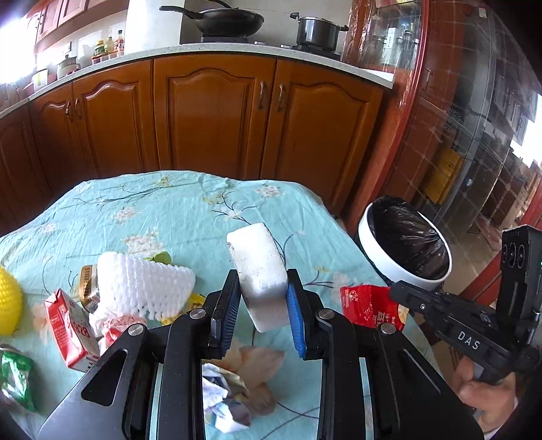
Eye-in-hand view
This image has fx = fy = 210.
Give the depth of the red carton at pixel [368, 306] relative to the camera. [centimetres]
Looks like 15.0 centimetres.
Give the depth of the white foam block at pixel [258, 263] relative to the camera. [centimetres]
Looks like 11.4 centimetres.
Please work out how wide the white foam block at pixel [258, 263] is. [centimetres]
Somewhere near 2.6 centimetres.
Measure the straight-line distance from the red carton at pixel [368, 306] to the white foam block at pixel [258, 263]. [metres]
It's about 0.110 metres.
